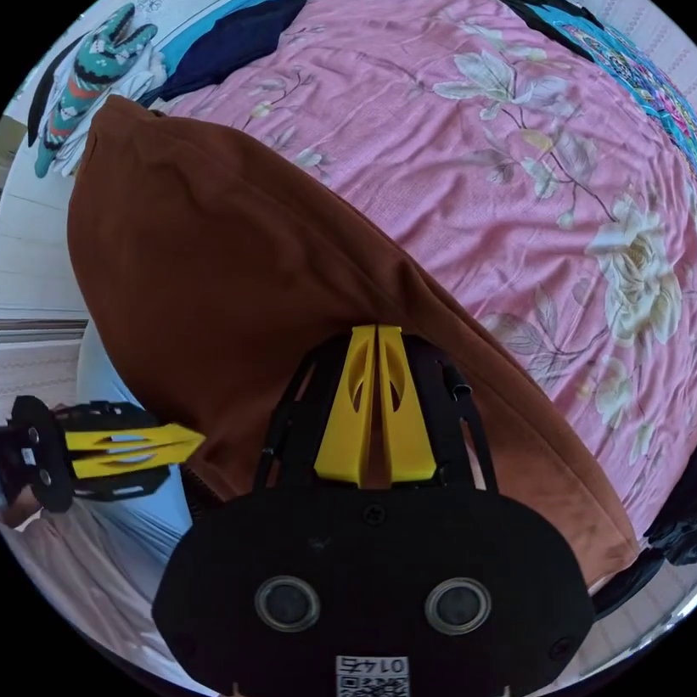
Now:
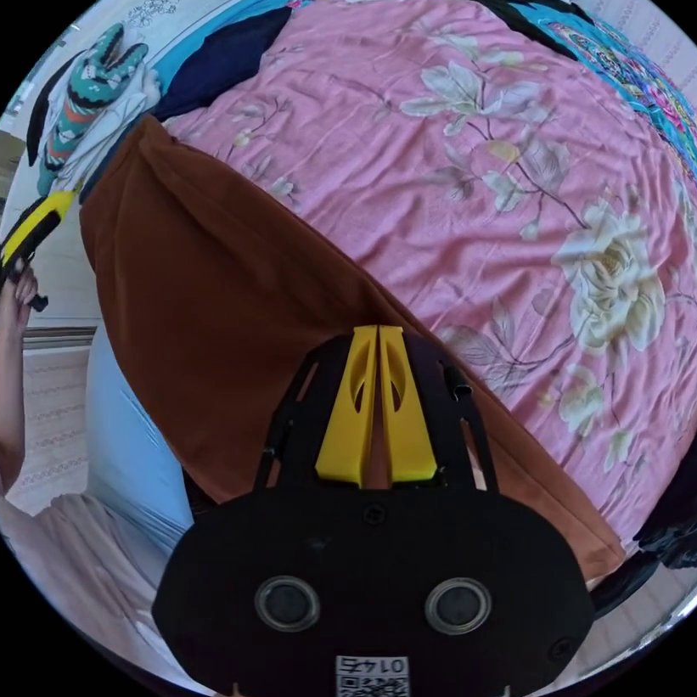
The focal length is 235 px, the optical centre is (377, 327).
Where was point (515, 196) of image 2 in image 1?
[552, 184]
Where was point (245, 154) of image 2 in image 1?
[265, 125]
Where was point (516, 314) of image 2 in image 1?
[559, 302]
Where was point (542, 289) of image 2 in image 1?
[580, 278]
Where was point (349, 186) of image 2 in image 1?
[384, 161]
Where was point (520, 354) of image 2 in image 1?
[562, 344]
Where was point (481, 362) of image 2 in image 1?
[526, 351]
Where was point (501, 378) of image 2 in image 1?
[544, 368]
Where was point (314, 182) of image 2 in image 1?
[345, 154]
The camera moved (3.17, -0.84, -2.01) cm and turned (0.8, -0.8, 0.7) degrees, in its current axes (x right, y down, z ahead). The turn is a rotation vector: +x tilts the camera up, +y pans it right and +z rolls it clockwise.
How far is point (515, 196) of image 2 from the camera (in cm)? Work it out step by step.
Match in image 1: (552, 184)
Lens distortion: too large to triangulate
Depth by eye ≈ 17.3 cm
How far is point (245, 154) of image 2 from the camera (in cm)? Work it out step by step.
Match in image 1: (265, 125)
Lens distortion: too large to triangulate
Depth by eye ≈ 19.5 cm
